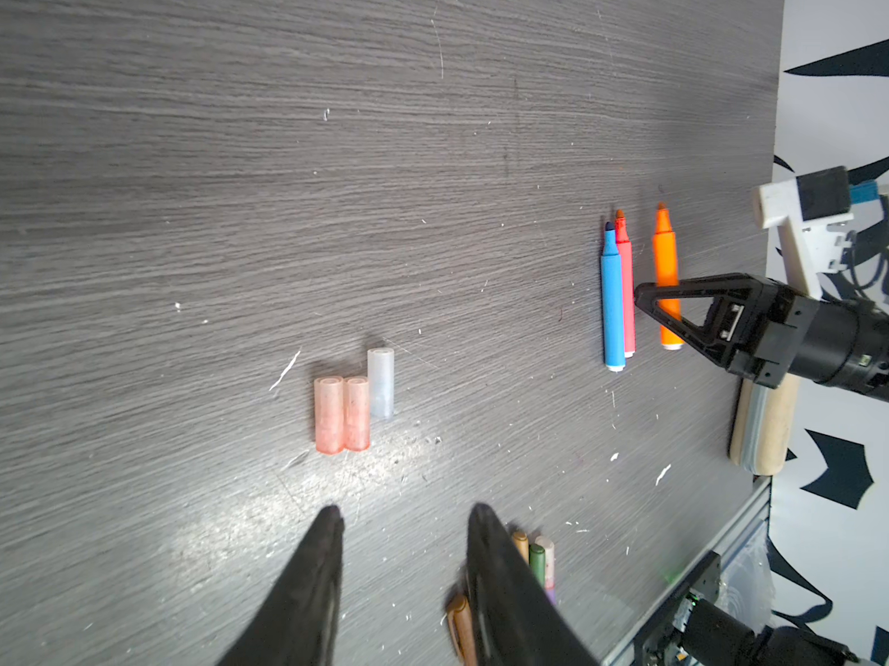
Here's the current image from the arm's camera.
[INFO] approach-axis distance from the fingertips to the blue pen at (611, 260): 23.7 cm
[INFO] fingertips to the translucent pinkish pen cap at (331, 384): 10.8 cm
[INFO] left or right from the jaws to the blue pen: right
